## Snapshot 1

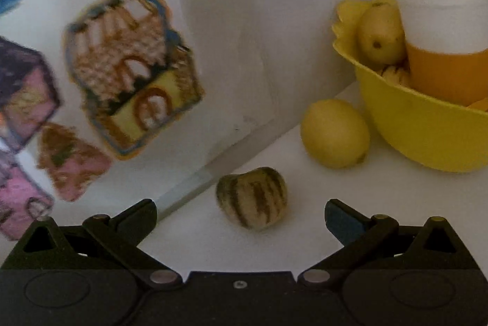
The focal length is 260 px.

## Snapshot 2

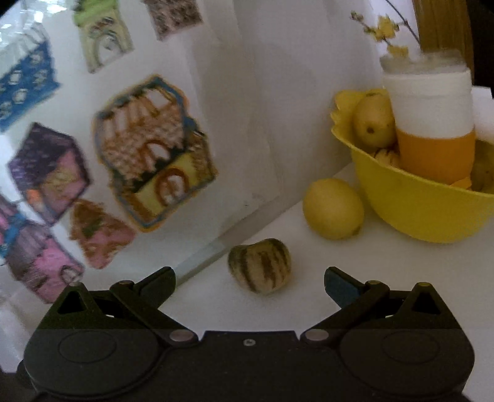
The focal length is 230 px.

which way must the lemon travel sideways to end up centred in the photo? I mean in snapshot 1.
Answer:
Left.
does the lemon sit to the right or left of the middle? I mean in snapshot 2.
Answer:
Right.
